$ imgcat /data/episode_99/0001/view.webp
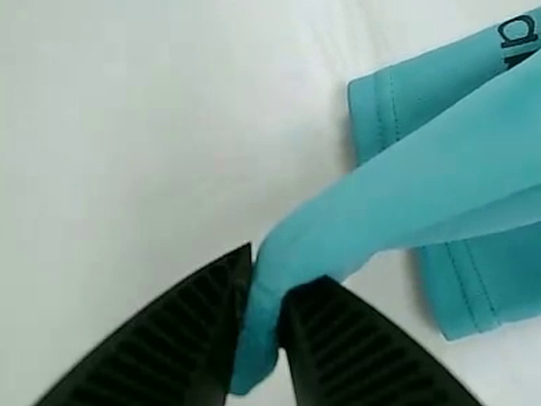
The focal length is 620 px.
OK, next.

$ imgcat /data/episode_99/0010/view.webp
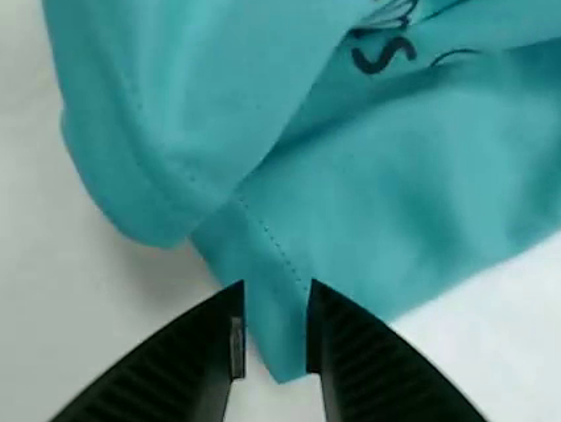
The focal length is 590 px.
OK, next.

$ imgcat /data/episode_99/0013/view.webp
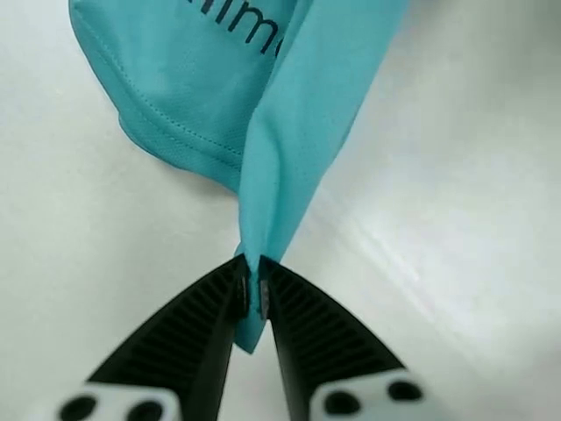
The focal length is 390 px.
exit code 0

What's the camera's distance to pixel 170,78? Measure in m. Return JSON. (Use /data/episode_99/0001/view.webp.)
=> {"estimate_m": 0.315}
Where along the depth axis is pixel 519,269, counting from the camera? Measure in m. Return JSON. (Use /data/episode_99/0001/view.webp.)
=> {"estimate_m": 0.212}
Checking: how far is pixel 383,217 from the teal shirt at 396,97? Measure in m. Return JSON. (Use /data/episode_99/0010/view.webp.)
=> {"estimate_m": 0.029}
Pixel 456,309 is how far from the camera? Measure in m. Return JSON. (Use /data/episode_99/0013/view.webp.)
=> {"estimate_m": 0.194}
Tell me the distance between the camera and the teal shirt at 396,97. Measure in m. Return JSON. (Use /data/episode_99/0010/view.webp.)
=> {"estimate_m": 0.143}
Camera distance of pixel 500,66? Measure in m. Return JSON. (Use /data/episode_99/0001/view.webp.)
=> {"estimate_m": 0.219}
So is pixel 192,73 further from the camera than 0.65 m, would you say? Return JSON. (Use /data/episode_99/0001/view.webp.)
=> {"estimate": false}
